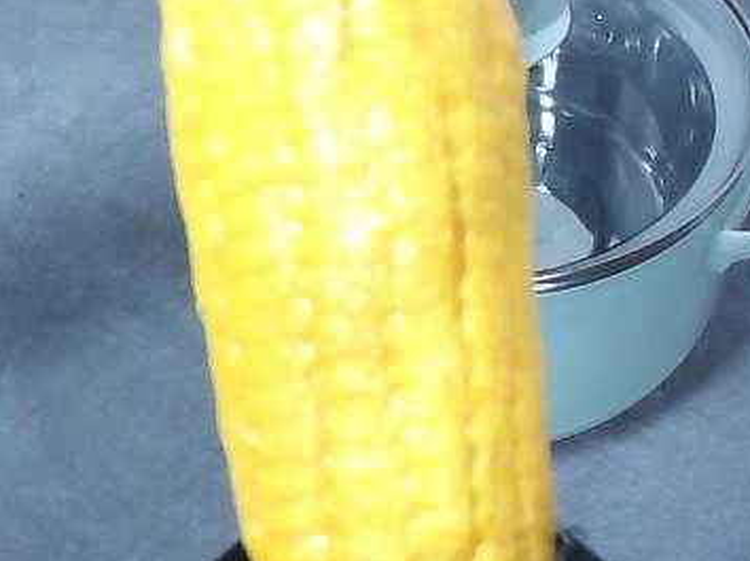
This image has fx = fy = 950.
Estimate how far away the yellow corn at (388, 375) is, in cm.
10.3
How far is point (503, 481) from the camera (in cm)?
10.2
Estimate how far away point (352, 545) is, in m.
0.100
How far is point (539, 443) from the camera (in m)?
0.106
